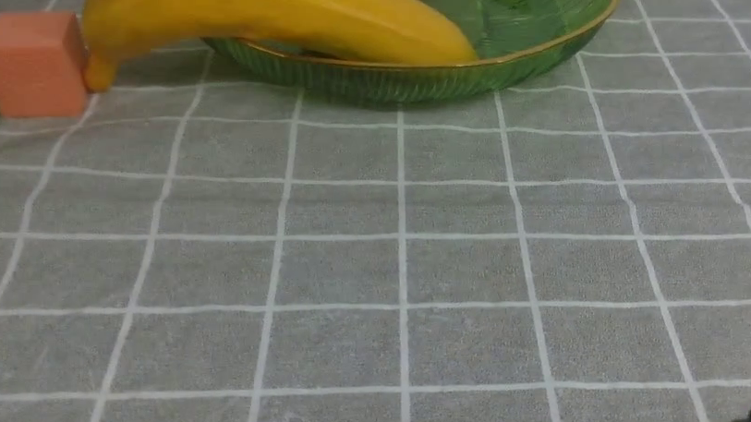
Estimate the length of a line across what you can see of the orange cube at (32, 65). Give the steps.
Real span: about 4.7 cm
Opposite edges: (31, 12), (33, 117)
Apparent span = sqrt((33 - 31)^2 + (117 - 12)^2) = 105 px
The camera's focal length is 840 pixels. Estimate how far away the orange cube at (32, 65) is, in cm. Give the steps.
Depth = focal length * real span / apparent span = 840 * 4.7 / 105 = 37.6 cm
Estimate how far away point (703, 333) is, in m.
0.300
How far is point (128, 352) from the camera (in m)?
0.283
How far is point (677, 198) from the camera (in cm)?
36.0
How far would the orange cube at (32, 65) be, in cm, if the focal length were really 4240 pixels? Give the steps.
Depth = focal length * real span / apparent span = 4240 * 4.7 / 105 = 189.8 cm
